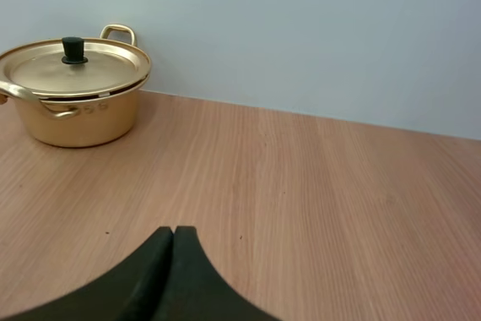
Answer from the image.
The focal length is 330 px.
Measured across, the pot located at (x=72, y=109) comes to 14 cm.
